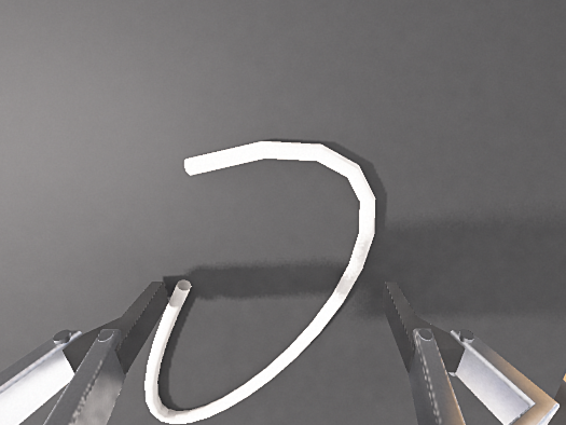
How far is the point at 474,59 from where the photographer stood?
0.08 metres

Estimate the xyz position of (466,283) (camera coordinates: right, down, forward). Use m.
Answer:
(0.094, 0.036, 0.130)

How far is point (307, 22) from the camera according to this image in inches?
3.21

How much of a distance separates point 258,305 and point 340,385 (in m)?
0.08

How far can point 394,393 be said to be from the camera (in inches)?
6.82

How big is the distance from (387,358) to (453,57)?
0.16 m

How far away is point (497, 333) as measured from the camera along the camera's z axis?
14.7 cm

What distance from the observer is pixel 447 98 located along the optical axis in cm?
9.0

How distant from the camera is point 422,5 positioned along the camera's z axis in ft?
0.25

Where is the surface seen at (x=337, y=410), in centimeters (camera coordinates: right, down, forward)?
(3.8, 13.1, 18.2)

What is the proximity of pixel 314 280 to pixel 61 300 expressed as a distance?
0.401 feet

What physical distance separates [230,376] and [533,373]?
0.627 ft

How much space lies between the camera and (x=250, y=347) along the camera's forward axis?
15.5 cm

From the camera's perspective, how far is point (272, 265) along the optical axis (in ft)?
0.42

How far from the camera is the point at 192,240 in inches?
4.81

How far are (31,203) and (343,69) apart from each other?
0.13 meters

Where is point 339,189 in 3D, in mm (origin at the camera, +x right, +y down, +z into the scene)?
(24, -10, 108)
